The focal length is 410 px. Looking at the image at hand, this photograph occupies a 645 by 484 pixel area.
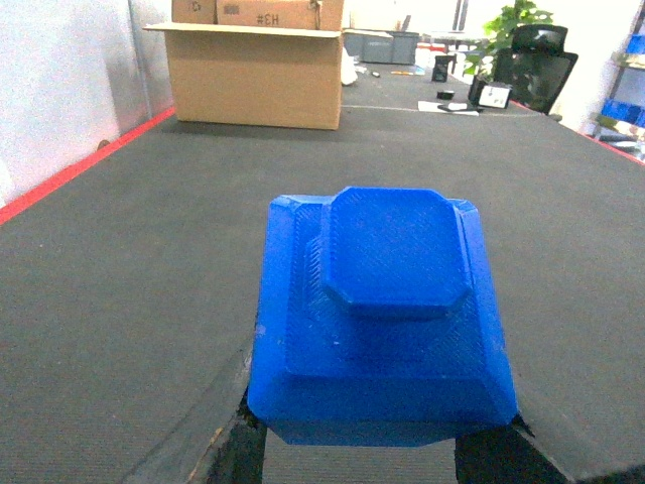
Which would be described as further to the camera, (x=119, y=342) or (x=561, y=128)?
(x=561, y=128)

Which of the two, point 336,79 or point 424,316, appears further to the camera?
point 336,79

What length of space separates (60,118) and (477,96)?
4.587 feet

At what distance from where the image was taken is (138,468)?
63mm

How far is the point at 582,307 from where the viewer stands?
48.3 centimetres

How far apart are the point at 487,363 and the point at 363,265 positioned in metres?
0.027

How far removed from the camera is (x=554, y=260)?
0.576 metres

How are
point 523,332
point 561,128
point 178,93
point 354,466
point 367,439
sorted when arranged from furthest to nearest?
point 561,128 → point 178,93 → point 523,332 → point 354,466 → point 367,439

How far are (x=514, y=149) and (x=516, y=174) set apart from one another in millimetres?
210

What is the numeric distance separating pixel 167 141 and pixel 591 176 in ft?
3.255

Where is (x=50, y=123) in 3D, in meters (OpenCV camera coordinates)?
(-0.526, -0.242, 0.765)

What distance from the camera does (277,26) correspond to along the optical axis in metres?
1.039

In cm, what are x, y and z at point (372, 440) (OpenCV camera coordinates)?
(0.9, 4.2, 9.1)

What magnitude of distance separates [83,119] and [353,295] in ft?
3.279

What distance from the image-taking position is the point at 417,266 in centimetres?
6.7

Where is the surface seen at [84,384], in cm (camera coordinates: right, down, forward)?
(-21.6, 11.7, 35.6)

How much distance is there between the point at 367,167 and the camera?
0.887 meters

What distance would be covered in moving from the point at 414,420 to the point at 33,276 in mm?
558

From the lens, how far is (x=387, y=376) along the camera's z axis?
67 millimetres

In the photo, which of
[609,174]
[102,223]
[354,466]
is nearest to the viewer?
[354,466]

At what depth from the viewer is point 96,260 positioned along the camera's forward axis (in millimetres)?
523

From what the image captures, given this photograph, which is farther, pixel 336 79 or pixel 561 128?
pixel 561 128

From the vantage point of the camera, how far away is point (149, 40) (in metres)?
1.169
